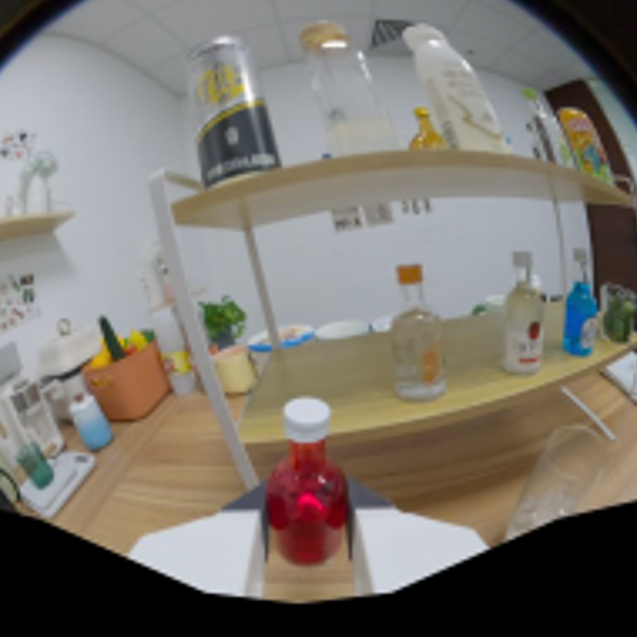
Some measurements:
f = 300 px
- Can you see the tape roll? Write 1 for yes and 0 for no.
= 0
- Find a wooden table and give the pixel.
= (192, 467)
- Does the photo show an orange cap? Write 1 for yes and 0 for no.
= 1
